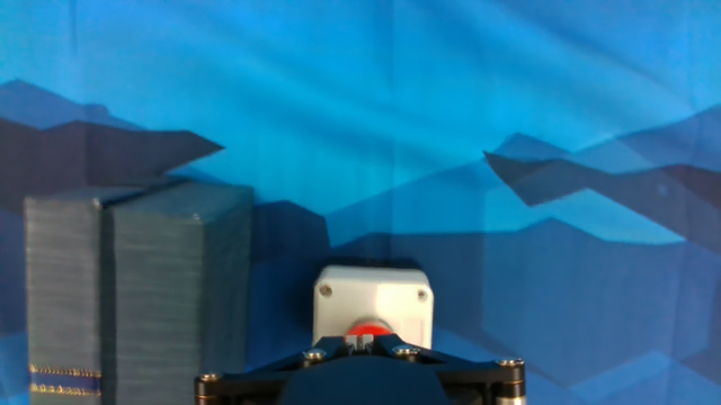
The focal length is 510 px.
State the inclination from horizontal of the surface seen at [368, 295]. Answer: Around 4°
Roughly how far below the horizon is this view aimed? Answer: Around 83°
